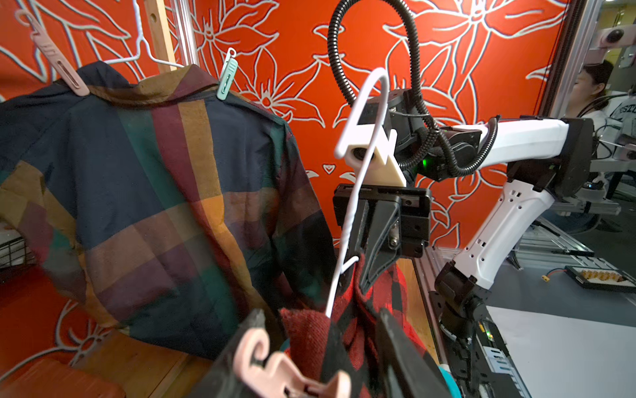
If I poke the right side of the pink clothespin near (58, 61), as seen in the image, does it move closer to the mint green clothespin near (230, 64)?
No.
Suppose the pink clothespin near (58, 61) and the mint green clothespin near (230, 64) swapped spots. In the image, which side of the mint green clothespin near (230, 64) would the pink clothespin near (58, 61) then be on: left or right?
Right.
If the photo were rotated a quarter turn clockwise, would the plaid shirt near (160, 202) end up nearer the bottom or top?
Top.
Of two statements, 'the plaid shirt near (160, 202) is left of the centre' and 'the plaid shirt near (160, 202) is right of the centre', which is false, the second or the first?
The second.
